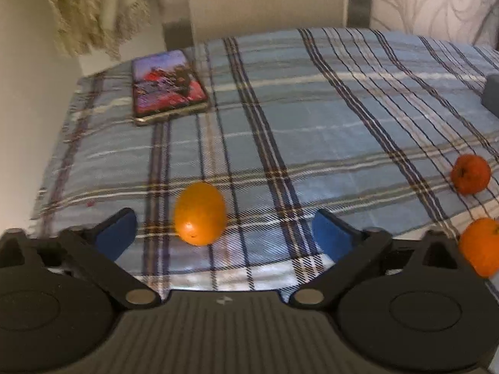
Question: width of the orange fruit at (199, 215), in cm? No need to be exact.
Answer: 3

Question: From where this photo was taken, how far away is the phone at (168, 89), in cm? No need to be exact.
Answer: 30

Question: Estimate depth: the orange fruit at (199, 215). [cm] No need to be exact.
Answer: 15

